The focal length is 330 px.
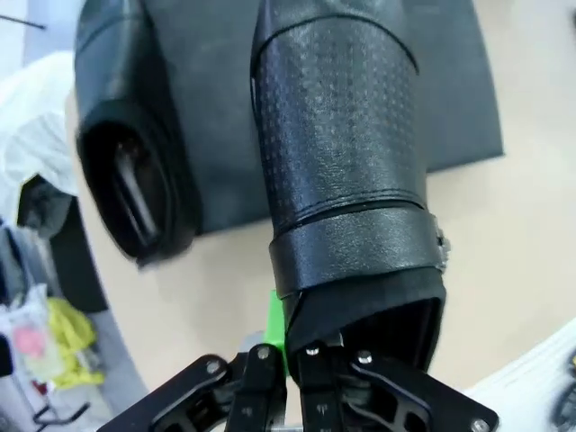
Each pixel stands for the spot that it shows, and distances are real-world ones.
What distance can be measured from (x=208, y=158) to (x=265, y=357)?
0.228 m

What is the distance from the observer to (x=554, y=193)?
388 mm

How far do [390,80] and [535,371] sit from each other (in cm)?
55.4

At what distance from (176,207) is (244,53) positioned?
0.513 ft

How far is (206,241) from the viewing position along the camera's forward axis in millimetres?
374

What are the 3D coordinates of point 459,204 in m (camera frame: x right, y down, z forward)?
(0.217, -0.021, 0.383)

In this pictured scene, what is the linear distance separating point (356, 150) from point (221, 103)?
0.213 metres

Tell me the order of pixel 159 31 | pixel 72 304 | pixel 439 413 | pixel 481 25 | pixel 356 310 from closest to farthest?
pixel 439 413
pixel 356 310
pixel 159 31
pixel 481 25
pixel 72 304

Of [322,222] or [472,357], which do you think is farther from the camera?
[472,357]

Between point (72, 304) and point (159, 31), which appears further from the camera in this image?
point (72, 304)

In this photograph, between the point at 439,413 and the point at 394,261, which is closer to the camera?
the point at 439,413

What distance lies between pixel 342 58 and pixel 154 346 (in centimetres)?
39.5

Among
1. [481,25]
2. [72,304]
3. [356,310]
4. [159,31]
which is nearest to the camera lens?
[356,310]

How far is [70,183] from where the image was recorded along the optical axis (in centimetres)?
80.9

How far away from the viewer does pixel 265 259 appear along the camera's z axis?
0.376 meters

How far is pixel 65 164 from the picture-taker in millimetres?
728

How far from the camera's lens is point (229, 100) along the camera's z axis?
28.4cm

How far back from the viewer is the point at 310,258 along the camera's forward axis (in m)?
0.106

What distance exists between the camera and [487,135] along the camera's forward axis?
1.037ft

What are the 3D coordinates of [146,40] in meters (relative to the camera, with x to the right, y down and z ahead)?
(-0.123, -0.153, 0.231)

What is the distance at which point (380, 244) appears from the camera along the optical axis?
0.101 m

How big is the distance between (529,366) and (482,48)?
47.6 centimetres

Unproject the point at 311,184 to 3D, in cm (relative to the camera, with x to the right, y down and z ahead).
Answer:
(0.7, -1.2, 11.0)
